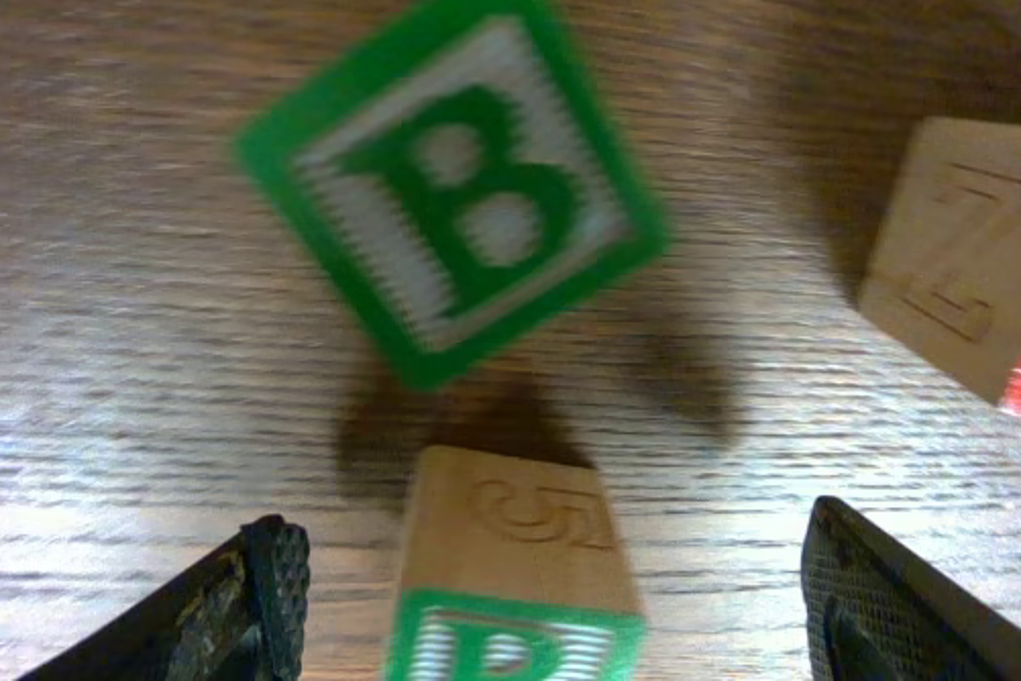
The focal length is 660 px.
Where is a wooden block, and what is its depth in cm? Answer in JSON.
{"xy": [520, 602], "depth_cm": 7.7}
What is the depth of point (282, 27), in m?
0.080
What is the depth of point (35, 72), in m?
0.080
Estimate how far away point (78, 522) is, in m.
0.103
